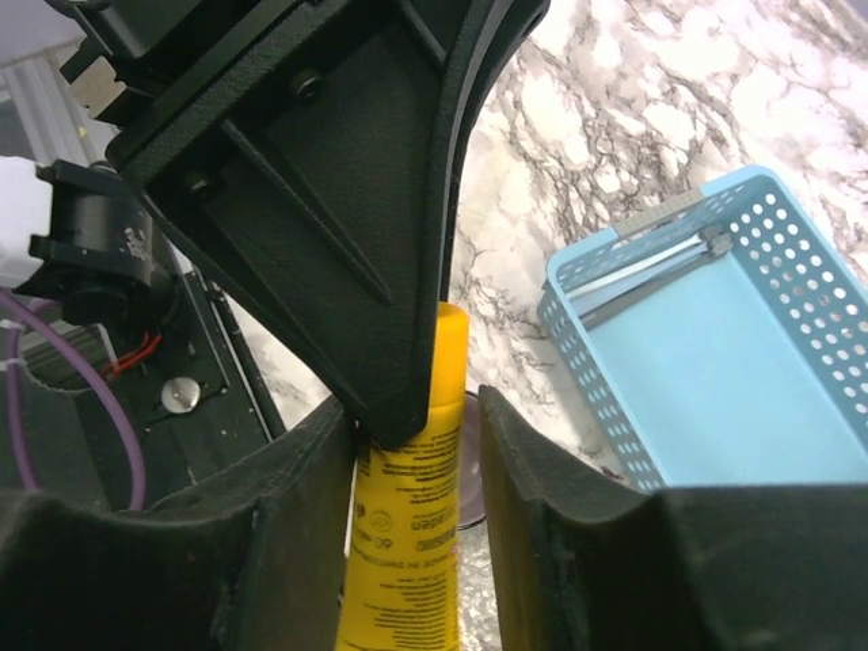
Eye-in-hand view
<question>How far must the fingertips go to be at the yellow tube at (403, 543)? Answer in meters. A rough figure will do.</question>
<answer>0.04 meters</answer>
